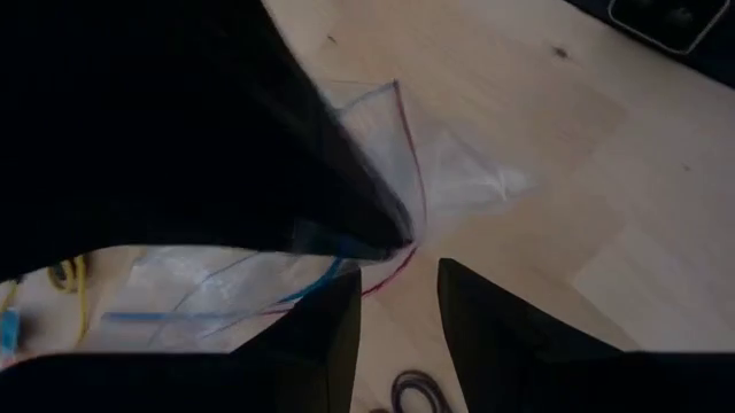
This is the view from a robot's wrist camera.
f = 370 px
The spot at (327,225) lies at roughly 72 mm from the camera.
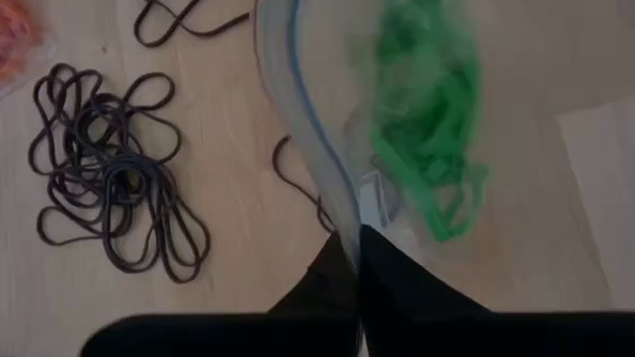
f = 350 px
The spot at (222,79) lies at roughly 230 mm from the camera.
